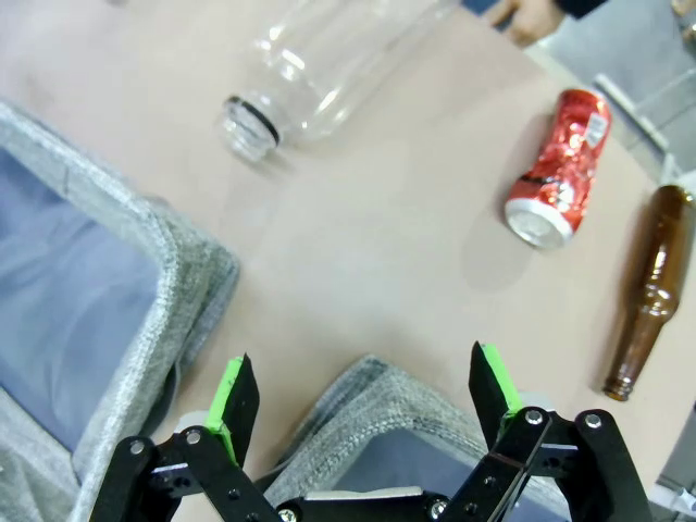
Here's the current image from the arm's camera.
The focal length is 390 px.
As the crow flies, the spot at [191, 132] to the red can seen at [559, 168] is 25.4 centimeters.
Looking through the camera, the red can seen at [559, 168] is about 23.5 centimeters away.
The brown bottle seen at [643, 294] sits 25.4 centimeters from the camera.
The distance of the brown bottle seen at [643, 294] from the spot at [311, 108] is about 29.5 centimeters.
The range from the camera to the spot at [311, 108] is 26.1 centimeters.
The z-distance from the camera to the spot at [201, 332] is 23.2 centimeters.
